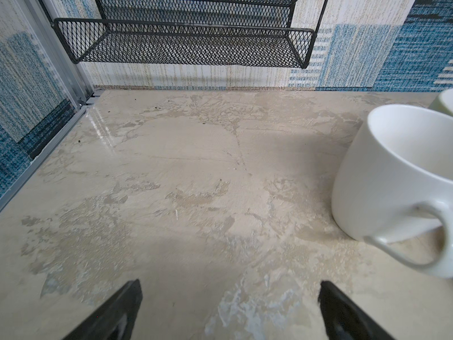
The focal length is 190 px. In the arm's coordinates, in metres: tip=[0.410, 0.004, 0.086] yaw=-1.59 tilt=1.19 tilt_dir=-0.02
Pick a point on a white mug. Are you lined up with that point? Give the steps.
White mug: at (434, 149)
Spot straight below the gripper: (227, 301)
Error right in the image ≈ 0.174 m
Error up in the image ≈ 0.088 m
Image right, in the arm's axes = (cos(yaw), sin(yaw)) = (cos(-1.59), sin(-1.59)) = (-0.019, -1.000)
Image up, in the arm's axes = (-sin(yaw), cos(yaw)) = (1.000, -0.019)
Move = error right * image right + error up * image up = 0.174 * (-0.019, -1.000) + 0.088 * (1.000, -0.019) = (0.085, -0.176) m
Goal = tip + move = (0.410, 0.004) + (0.085, -0.176) = (0.495, -0.172) m
Distance to move = sqrt(0.085^2 + (-0.176)^2) = 0.195 m
Lined up (within 0.02 m)? 0.195 >= 0.02, so no
